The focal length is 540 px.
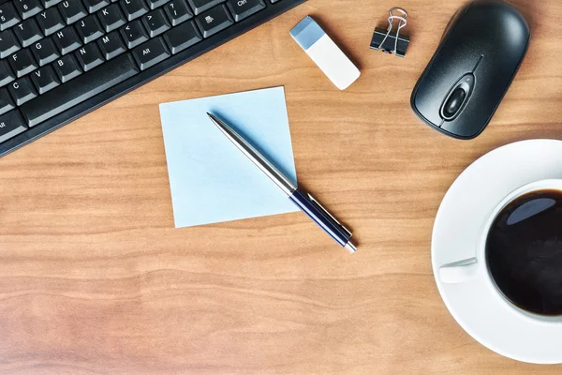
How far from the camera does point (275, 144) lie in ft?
1.91

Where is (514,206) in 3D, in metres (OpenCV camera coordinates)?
(0.23, 0.02, 0.52)

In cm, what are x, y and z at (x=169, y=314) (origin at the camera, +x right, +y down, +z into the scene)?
(-12, 14, 58)

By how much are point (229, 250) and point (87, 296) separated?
0.16m

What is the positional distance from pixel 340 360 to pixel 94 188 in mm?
325

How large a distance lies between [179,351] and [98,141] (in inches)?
9.6

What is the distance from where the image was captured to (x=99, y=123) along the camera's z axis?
1.89 feet

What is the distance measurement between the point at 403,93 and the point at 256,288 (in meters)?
0.26

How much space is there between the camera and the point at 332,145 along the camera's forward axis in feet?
1.89

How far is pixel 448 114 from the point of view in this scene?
0.54m

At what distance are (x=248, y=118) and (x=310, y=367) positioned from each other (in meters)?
0.28

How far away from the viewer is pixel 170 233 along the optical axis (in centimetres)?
58

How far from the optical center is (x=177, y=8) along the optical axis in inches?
21.0

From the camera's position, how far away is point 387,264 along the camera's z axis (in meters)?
0.58

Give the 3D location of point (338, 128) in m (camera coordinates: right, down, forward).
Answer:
(0.06, -0.06, 0.58)

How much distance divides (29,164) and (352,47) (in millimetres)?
370

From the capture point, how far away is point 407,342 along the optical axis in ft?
1.90

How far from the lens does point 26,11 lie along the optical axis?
0.52 meters
